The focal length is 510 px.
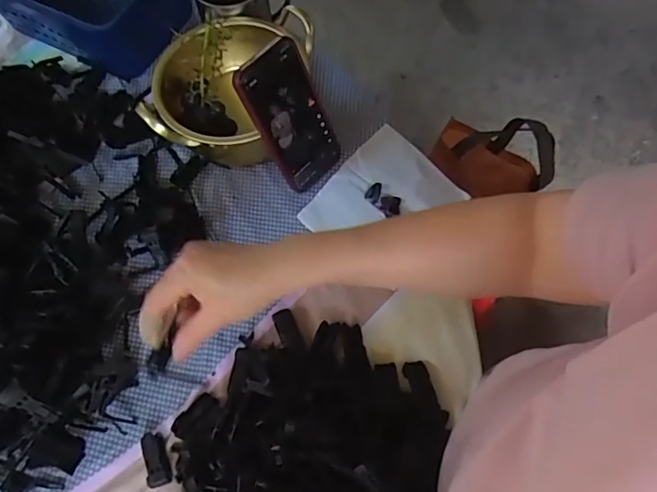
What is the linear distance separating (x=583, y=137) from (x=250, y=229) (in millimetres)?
1408

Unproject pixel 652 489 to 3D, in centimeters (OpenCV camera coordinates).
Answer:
(11.8, 8.9, 18.5)

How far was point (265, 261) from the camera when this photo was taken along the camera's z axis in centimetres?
37.6

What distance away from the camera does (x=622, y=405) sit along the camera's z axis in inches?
8.48

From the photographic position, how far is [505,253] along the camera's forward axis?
36.1cm

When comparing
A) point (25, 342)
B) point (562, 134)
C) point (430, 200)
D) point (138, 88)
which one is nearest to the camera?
point (25, 342)

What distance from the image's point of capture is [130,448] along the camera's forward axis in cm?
48.4

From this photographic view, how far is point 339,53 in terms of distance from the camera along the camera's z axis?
5.612 feet

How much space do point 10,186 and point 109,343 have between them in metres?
0.216

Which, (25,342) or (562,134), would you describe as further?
(562,134)

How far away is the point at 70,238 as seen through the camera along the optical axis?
0.547m

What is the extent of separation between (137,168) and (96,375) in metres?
0.252

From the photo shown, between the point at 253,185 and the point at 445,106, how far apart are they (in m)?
1.227

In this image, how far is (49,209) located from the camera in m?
0.587

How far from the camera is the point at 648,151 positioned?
1.579 meters

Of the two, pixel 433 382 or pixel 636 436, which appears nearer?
pixel 636 436

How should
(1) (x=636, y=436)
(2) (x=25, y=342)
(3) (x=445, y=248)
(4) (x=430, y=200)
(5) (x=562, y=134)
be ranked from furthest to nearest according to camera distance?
1. (5) (x=562, y=134)
2. (4) (x=430, y=200)
3. (2) (x=25, y=342)
4. (3) (x=445, y=248)
5. (1) (x=636, y=436)

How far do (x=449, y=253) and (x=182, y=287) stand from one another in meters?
0.197

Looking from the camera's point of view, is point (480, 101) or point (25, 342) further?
point (480, 101)

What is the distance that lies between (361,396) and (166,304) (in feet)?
0.674

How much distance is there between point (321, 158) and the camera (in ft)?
1.922

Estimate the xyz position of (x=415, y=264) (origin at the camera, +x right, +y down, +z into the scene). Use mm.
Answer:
(66, 14, 381)

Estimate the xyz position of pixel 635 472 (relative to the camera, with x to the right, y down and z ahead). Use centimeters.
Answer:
(11.7, 8.6, 19.3)
